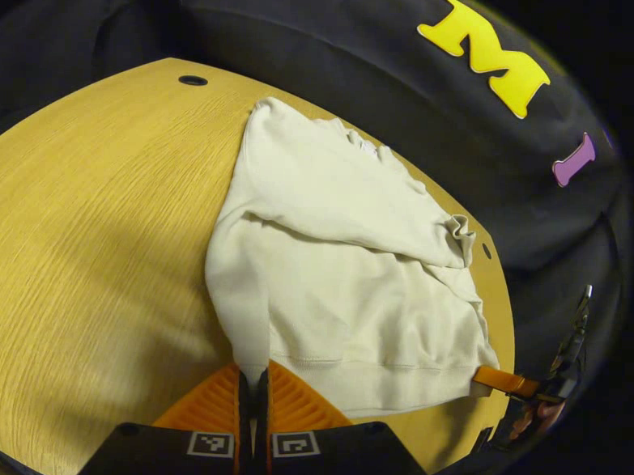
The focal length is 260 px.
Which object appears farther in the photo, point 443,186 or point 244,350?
point 443,186

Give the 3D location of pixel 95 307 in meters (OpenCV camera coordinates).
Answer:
(-0.132, 0.047, 0.109)

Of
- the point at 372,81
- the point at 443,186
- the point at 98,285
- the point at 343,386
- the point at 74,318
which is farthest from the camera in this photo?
the point at 443,186

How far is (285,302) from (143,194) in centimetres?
14.8

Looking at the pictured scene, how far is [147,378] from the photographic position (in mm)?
105

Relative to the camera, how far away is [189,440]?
0.051m

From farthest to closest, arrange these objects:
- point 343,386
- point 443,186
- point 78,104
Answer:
point 443,186 → point 78,104 → point 343,386

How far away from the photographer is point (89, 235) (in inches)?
5.07

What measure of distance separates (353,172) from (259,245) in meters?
0.198

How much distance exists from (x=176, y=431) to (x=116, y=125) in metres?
0.316

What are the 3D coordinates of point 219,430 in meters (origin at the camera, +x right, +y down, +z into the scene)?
(-0.031, 0.082, 0.065)

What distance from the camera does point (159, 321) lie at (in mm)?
129

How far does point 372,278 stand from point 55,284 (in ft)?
0.825

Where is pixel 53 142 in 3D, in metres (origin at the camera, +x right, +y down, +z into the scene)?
(-0.256, -0.125, 0.143)

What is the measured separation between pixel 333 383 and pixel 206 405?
0.323 feet

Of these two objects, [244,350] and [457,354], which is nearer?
[244,350]

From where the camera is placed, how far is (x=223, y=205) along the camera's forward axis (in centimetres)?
20.7

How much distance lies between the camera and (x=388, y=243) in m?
0.265

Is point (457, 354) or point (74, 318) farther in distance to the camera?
point (457, 354)

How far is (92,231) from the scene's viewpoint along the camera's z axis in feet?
0.431

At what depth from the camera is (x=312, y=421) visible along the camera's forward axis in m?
0.079

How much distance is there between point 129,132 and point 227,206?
157 mm

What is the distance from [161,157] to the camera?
0.203m
